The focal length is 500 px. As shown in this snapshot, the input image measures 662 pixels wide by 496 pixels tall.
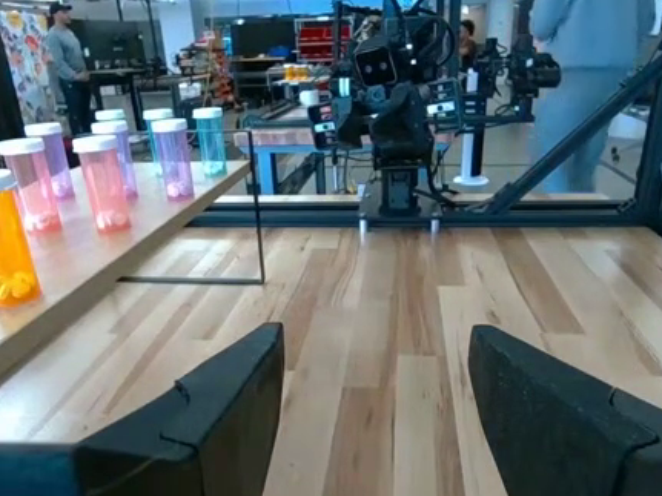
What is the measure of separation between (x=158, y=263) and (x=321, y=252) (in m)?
0.22

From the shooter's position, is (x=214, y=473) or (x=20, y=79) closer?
(x=214, y=473)

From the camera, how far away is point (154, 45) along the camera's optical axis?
4.33m

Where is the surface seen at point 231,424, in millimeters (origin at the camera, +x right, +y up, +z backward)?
(-13, -24, -66)

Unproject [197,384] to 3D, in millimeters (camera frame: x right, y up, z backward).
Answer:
(-20, -20, -74)

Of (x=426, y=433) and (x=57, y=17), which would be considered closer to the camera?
(x=426, y=433)

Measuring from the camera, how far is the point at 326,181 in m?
2.92

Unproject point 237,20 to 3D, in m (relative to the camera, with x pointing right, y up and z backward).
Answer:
(-0.801, 1.945, -4.313)

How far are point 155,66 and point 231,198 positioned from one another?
4004 millimetres

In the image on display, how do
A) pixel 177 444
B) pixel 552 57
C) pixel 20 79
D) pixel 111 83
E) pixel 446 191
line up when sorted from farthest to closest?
pixel 111 83 → pixel 20 79 → pixel 552 57 → pixel 446 191 → pixel 177 444

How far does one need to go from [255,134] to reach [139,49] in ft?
10.20

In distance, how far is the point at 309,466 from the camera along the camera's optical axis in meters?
0.33

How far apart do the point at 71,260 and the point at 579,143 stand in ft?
2.15

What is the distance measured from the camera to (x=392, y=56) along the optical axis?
661 mm

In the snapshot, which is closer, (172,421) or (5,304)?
(172,421)

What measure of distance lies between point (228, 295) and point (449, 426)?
0.31 m

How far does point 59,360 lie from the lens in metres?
0.47

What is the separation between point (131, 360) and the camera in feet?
1.52

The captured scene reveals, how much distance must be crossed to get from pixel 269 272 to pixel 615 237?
1.587 ft

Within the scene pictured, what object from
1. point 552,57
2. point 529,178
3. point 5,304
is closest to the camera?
point 5,304

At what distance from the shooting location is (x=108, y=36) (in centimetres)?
423.4

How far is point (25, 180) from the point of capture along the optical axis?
1.116ft

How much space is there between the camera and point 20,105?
4.14 metres
